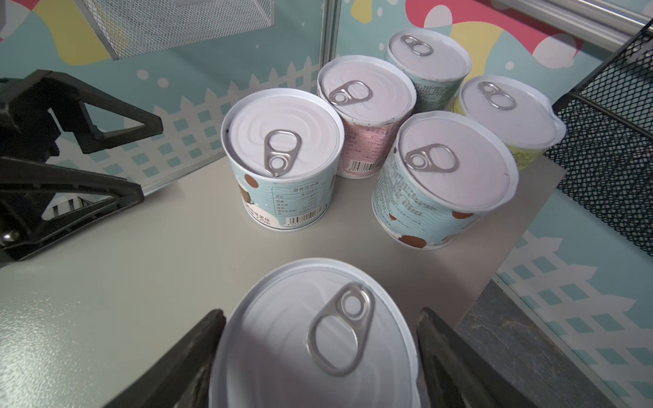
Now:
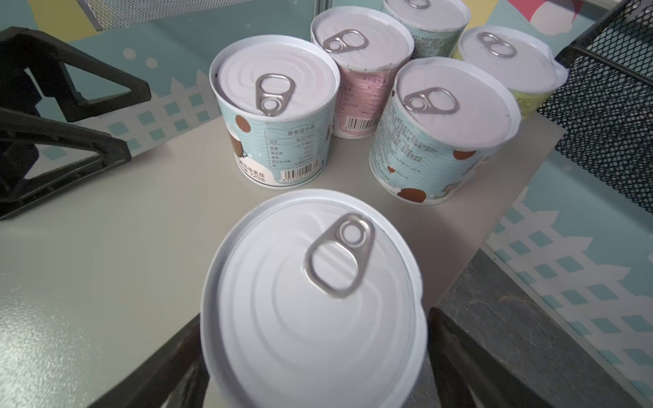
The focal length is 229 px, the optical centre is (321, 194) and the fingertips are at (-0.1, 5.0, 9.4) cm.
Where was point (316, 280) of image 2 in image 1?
[318, 357]
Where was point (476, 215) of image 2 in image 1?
[476, 263]
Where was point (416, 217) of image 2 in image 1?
[416, 262]
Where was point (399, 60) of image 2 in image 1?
[401, 113]
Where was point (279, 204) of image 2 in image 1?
[285, 271]
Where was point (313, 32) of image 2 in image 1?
[319, 83]
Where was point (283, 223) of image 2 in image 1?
[287, 294]
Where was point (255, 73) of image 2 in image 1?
[264, 129]
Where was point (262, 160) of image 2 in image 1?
[268, 209]
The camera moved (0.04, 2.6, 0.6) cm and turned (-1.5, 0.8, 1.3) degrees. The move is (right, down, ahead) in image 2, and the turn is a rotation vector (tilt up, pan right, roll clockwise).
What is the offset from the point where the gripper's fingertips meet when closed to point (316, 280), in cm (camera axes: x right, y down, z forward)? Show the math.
In image 1: (318, 357)
Lens distortion: small
With the camera's turn undone = (318, 357) rotated by (1.5, -0.8, -1.3) degrees = (318, 348)
Parallax in y = 348 - 280 = 68 px
Pixels from centre = 348 - 194 = 154 px
Depth = (focal length * move down - pixels from centre * move ahead) / parallax = (229 * 2.6 - 154 * 0.6) / 68 = (595.4 - 92.4) / 68 = 503 / 68 = 7.4 cm
Right of the camera ~ -0.1 cm
Down from the camera ~ 2.6 cm
From the fingertips = (right, down, depth) - fingertips = (-0.1, 2.6, 7.4) - (-0.1, 5.0, 9.4) = (0.0, -2.4, -2.0) cm
Between the fingers? no
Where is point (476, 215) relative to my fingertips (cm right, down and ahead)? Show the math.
In image 1: (476, 263)
Lens distortion: small, but non-square pixels can throw off triangulation
Estimated depth ~ 17.1 cm
Right of the camera ~ 11.7 cm
Down from the camera ~ 1.4 cm
From the fingertips = (right, down, depth) - fingertips = (11.7, 1.4, 17.1) - (-0.1, 5.0, 9.4) = (11.8, -3.6, 7.7) cm
Between the fingers? no
